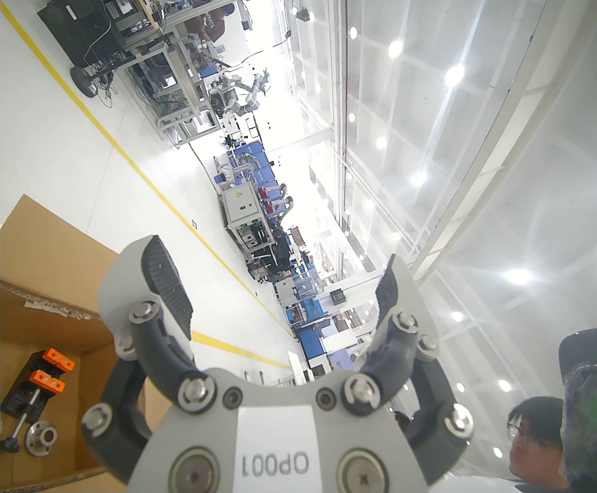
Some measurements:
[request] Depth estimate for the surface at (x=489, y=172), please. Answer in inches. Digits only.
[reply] 121.8
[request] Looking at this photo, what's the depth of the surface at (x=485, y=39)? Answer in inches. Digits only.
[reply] 102.0
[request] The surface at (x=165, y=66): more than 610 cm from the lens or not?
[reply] no
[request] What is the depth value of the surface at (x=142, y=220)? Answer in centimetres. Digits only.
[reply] 197.6
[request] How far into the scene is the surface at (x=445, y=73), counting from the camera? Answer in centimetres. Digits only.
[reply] 335.5
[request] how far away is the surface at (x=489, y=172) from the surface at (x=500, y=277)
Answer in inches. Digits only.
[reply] 81.5
